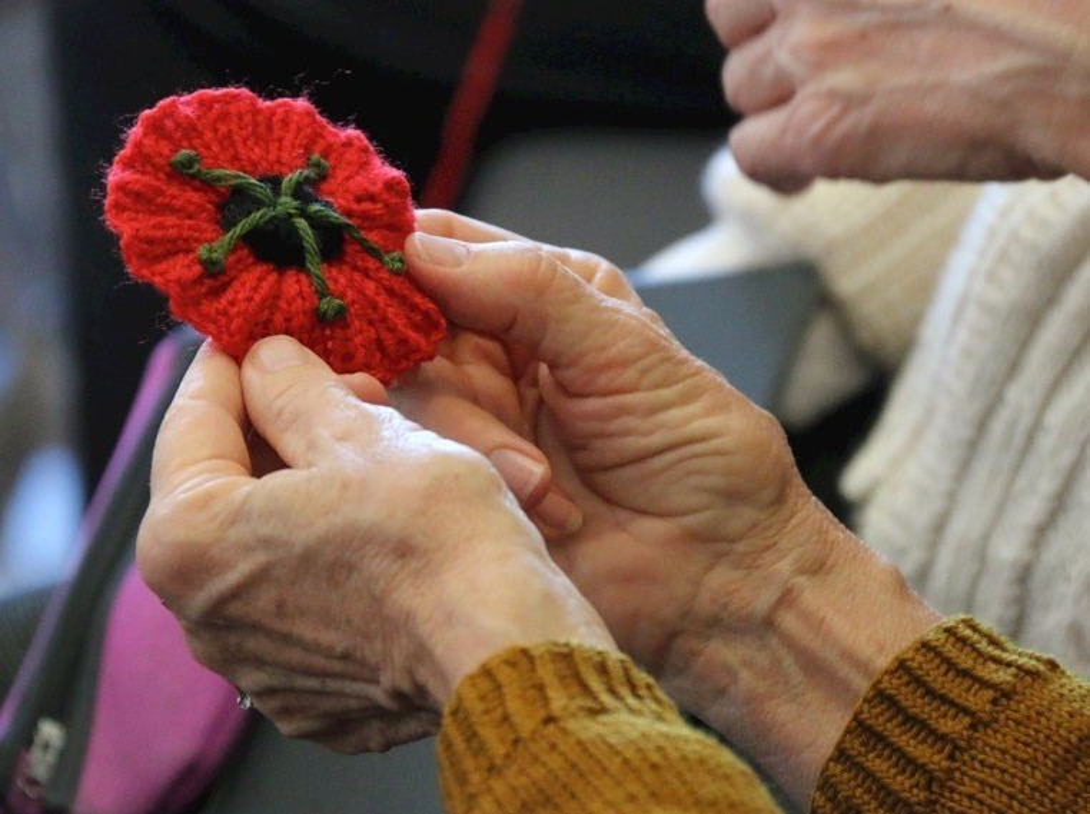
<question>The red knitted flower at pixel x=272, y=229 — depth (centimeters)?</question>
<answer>Around 43.3 centimeters.</answer>
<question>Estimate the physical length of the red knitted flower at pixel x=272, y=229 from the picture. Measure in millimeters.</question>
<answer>Around 85 millimeters.</answer>
